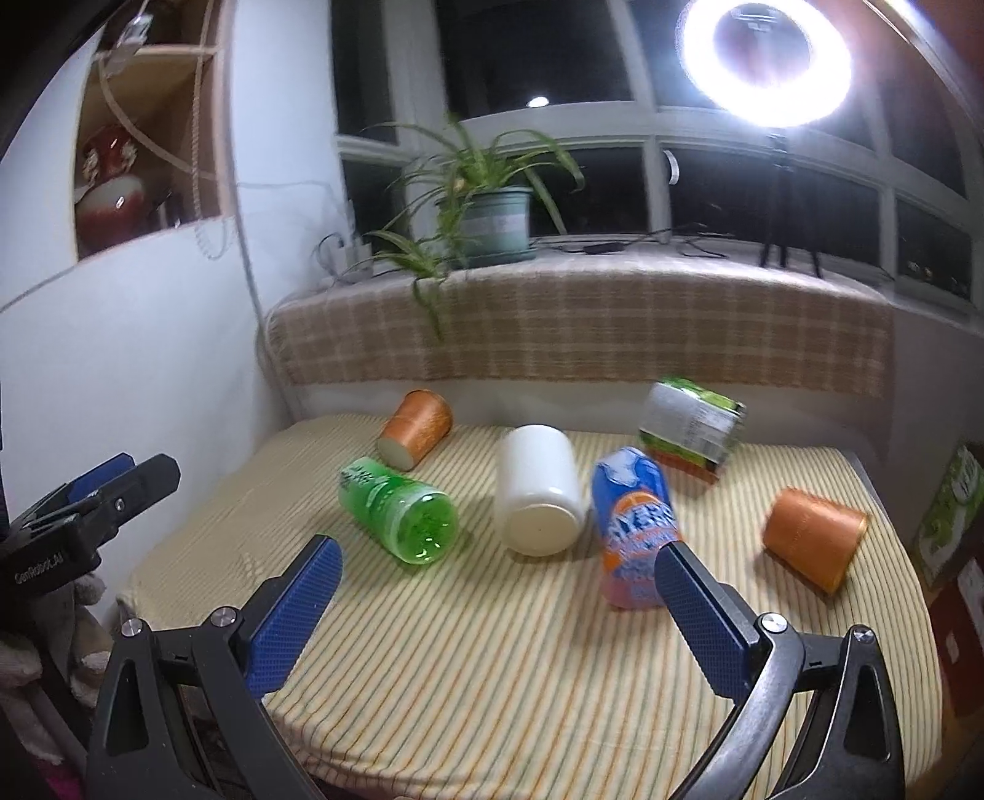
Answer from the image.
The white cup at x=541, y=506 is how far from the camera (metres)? 0.265 metres
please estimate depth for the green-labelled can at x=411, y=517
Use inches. 11.0 inches
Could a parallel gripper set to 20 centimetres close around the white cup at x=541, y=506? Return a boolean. true
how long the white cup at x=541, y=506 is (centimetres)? 11.3 centimetres
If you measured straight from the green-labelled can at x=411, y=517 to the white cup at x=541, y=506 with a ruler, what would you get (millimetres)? 99 millimetres
